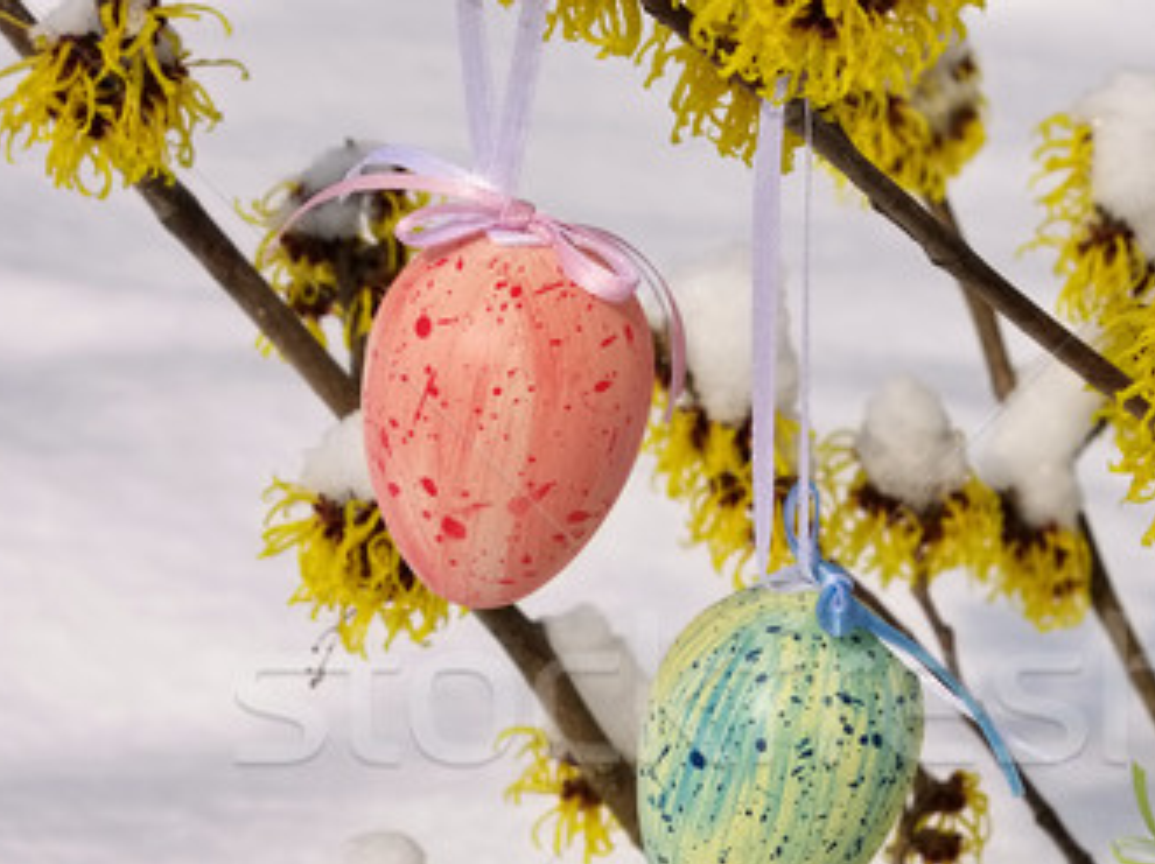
Does the pink speckled easter egg seen at [498, 418] fit in 2 cm of space side to side? Answer yes or no.
No
What's the biggest dimension of the ribbon bow seen at [505, 229]?
5.7 cm
Tell me the distance from the viewpoint to the ribbon bow seen at [505, 229].
56.3 cm
